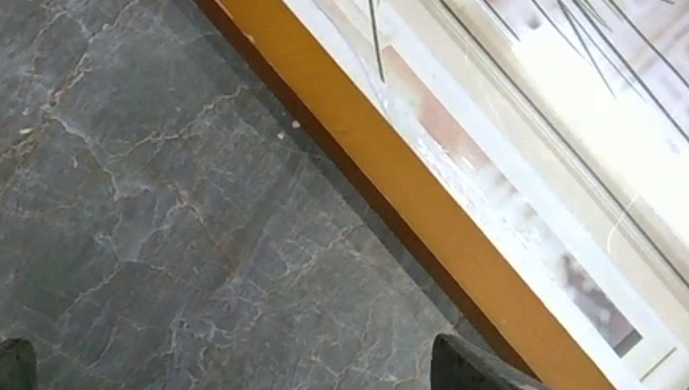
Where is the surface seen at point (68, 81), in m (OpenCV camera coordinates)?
(-0.104, -0.043, 0.252)

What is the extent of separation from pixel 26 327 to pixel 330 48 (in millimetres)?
154

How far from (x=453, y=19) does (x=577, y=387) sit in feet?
0.48

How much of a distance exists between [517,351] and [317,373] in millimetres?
73

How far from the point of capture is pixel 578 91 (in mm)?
293

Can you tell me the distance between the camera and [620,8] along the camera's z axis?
12.12 inches

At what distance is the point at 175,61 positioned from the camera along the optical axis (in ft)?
0.86

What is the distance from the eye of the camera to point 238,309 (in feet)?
0.83

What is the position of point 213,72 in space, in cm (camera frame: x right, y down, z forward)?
(-5.1, -4.7, 26.6)

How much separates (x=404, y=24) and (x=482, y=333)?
122mm

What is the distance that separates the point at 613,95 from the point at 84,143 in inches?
8.24

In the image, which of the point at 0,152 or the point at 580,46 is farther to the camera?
the point at 580,46

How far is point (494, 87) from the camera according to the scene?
28.4 centimetres

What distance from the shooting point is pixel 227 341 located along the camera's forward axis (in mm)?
250

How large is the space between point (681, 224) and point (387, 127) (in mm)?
127

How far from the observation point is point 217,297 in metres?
0.25

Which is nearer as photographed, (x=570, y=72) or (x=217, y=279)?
(x=217, y=279)

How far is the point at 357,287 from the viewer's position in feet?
0.87

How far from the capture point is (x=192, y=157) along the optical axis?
0.26m

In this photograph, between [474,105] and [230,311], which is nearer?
[230,311]

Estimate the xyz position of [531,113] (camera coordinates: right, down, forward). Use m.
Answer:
(0.071, -0.031, 0.286)
